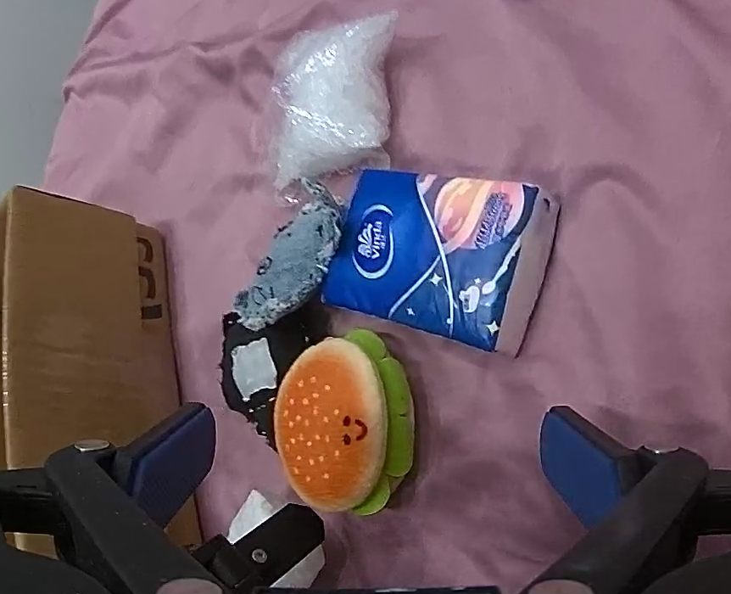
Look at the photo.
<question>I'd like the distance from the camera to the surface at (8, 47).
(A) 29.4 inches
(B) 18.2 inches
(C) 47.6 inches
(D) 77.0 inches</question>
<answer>C</answer>
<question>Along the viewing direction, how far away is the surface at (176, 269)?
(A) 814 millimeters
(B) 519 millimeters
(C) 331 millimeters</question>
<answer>C</answer>
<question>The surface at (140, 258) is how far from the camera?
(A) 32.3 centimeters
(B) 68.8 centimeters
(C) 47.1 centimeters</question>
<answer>A</answer>
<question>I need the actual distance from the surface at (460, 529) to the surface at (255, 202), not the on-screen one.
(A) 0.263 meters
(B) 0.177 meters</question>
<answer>B</answer>
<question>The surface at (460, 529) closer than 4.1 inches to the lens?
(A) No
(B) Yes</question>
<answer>A</answer>
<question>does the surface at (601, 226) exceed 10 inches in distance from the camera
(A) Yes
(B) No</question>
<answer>B</answer>
